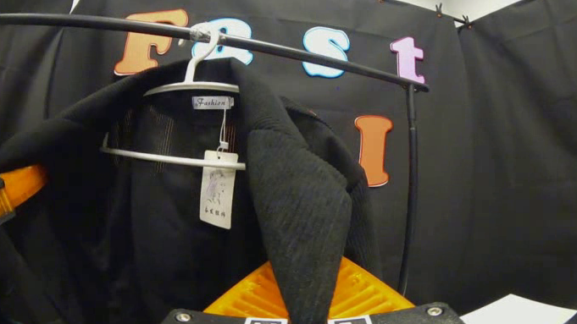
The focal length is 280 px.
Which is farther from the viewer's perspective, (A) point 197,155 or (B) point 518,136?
(B) point 518,136

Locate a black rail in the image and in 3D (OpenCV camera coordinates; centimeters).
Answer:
[265,48], at (-3.5, -18.5, 35.9)

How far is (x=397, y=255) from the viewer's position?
3.363 feet

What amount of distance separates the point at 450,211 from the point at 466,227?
17.8 cm

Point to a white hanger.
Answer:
(180, 86)

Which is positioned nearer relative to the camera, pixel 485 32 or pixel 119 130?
pixel 119 130

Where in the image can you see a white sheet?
(515, 323)

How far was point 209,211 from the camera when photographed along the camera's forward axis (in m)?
0.296

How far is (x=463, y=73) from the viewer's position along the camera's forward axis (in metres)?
1.099

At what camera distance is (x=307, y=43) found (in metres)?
0.994

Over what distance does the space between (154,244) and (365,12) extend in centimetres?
127.7

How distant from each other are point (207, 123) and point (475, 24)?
1501mm

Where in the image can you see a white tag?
(214, 190)

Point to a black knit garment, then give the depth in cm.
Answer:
(155,205), 29.2 cm

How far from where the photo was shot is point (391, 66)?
3.453 feet

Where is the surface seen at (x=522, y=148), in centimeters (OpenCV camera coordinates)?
(106.7, -0.9, 90.1)

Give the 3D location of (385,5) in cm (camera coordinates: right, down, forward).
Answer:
(47.6, -84.5, 104.0)

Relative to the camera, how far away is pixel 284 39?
0.977 metres

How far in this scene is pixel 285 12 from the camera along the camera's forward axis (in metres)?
0.974

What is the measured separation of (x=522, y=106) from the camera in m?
0.876

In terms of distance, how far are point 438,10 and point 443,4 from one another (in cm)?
95.4

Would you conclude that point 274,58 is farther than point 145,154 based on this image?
Yes
